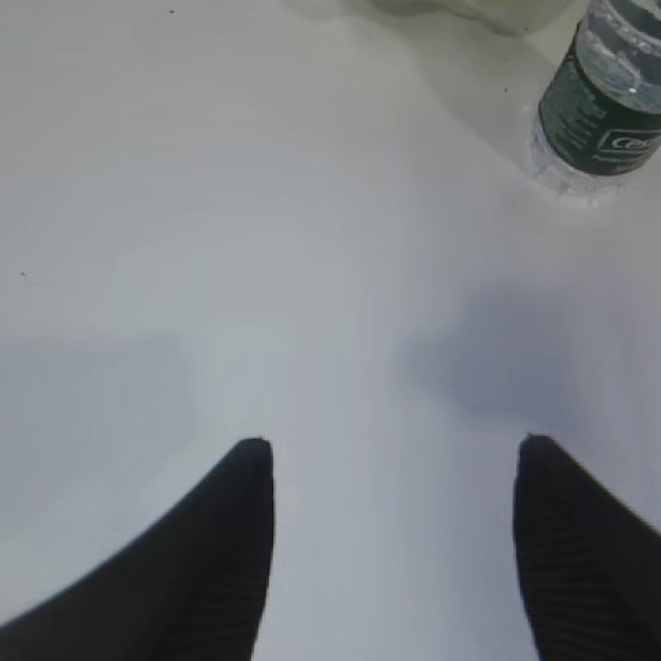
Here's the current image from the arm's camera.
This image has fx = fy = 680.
**Question:** What planar move lines the claw up with the bottle seen at (645, 57), no forward motion?
**Answer:** Shift 93 mm right and 68 mm up.

**Question:** If we only count the gripper's forward direction, how far is the bottle seen at (645, 57) from the fingertips?
**Answer:** 167 mm.

